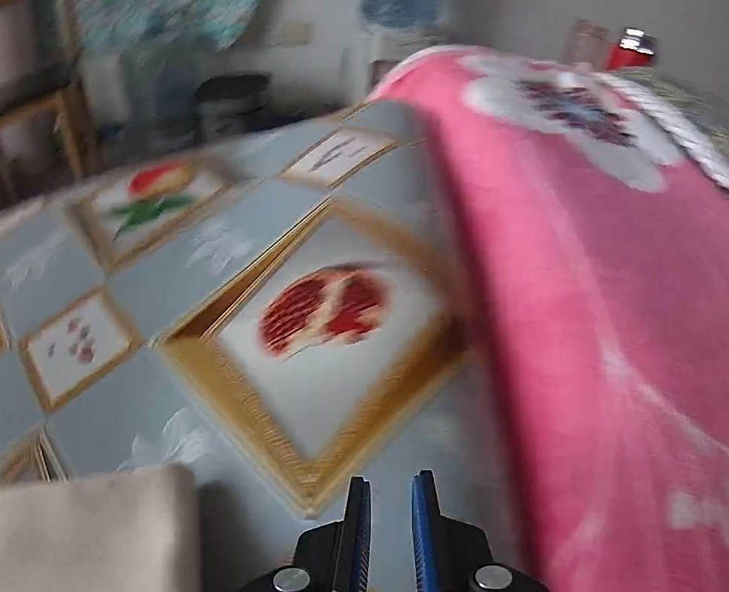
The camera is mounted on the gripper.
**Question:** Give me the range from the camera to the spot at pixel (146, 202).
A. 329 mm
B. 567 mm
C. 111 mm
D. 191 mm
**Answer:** A

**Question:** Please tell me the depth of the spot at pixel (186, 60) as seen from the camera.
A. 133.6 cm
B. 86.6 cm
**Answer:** A

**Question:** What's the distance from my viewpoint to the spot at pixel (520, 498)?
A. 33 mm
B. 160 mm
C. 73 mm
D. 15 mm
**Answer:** B

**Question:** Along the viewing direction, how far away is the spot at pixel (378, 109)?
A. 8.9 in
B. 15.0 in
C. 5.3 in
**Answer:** B

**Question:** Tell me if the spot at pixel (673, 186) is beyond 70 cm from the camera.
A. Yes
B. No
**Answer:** B

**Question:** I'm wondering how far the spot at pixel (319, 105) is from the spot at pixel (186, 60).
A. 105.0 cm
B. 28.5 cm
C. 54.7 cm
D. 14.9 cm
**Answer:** C

